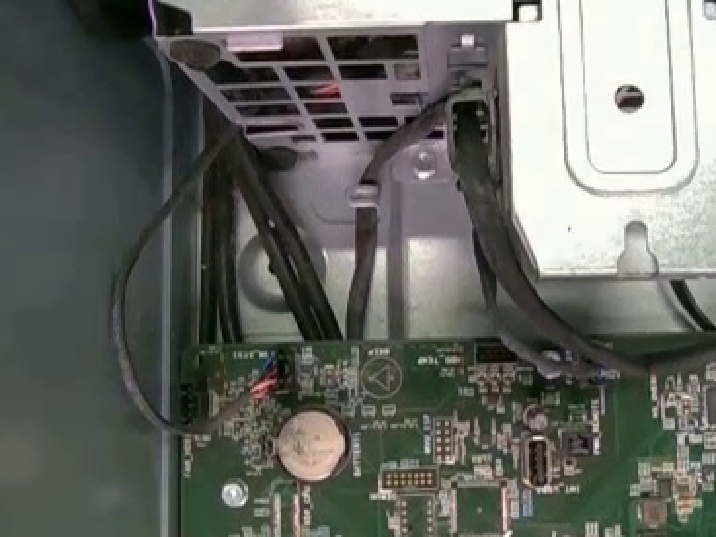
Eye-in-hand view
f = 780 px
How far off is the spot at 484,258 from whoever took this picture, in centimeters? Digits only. 17.5
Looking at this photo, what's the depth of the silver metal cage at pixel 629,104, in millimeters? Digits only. 153
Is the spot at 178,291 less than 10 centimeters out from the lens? no
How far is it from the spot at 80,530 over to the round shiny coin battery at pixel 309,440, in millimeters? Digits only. 66
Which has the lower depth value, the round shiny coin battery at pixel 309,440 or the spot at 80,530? spot at 80,530
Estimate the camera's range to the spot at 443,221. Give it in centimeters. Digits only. 24.9
